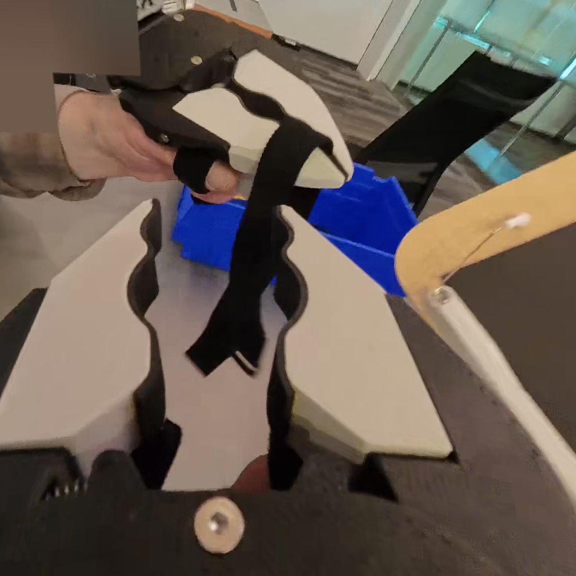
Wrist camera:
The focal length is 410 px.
the point at (383,44) distance to camera (mm): 4672
the point at (348,13) distance to camera (mm): 4559
the point at (66,507) distance to camera (mm): 50
